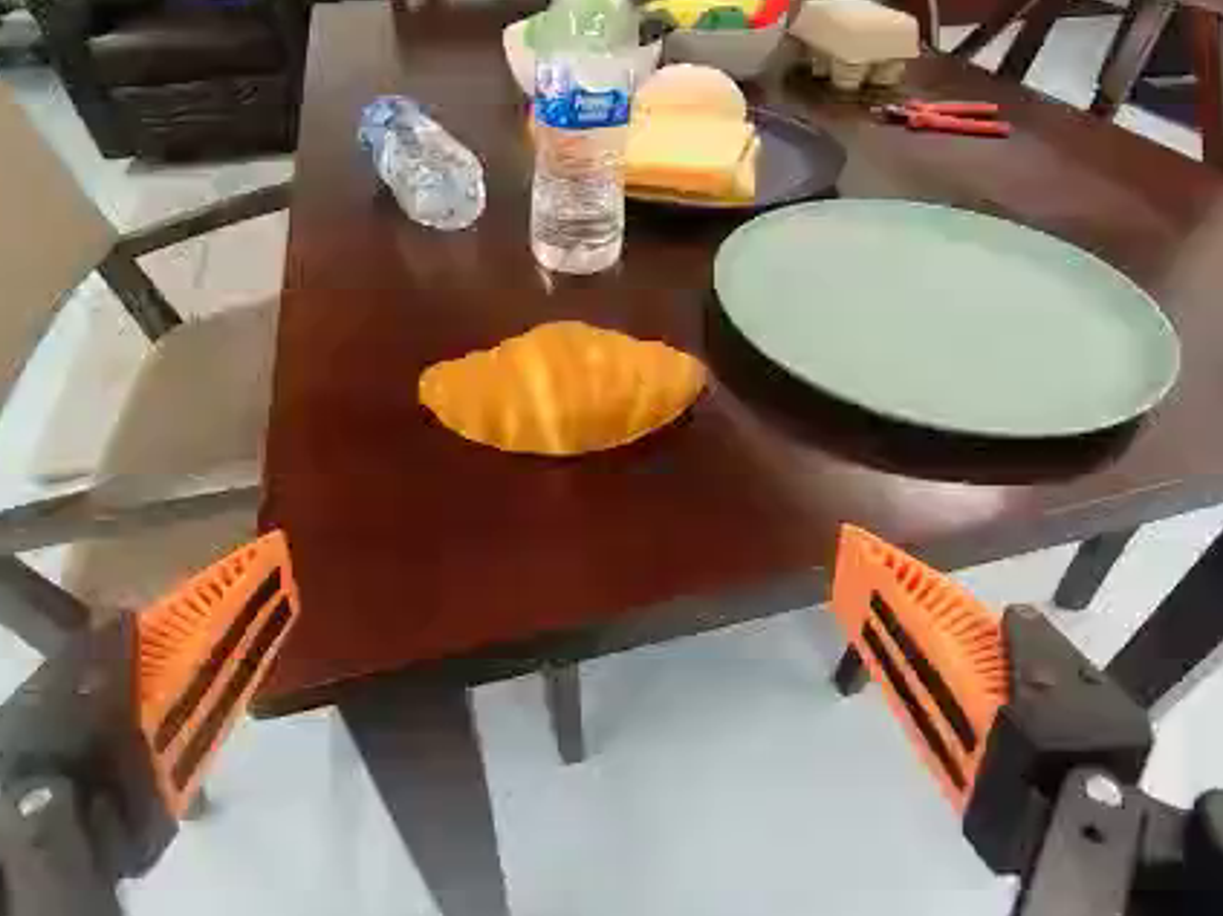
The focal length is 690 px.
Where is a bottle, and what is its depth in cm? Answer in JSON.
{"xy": [582, 70], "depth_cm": 39.1}
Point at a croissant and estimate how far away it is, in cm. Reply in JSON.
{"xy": [571, 388], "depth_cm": 32.3}
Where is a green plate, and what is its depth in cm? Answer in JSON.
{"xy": [929, 316], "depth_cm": 41.8}
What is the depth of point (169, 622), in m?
0.138
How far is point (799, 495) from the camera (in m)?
0.318
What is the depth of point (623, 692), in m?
0.969
